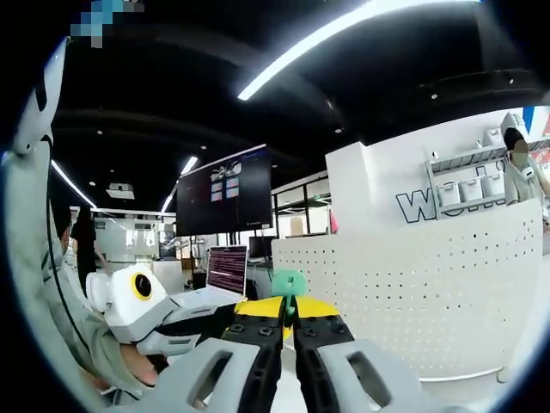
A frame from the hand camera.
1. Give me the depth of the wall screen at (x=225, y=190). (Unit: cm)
77.5 cm
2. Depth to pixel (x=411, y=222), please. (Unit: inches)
86.6 in
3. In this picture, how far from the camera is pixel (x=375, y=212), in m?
2.544 m
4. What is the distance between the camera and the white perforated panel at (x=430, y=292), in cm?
22.8 cm
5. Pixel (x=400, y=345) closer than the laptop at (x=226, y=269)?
yes
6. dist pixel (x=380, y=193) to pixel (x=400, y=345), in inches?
107.8 in
